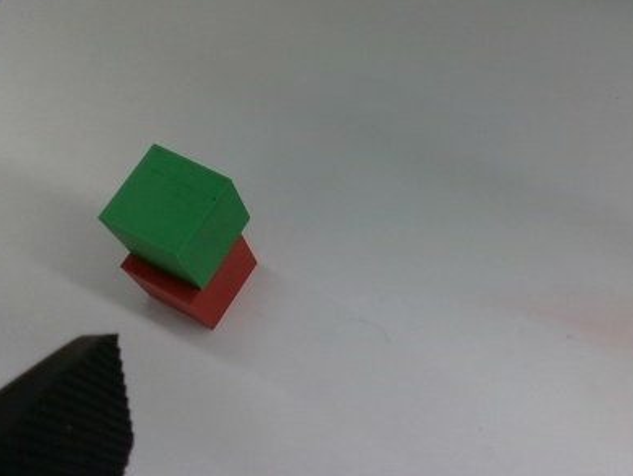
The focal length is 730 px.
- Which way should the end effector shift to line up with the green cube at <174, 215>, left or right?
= left
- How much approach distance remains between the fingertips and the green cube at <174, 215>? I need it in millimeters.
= 251
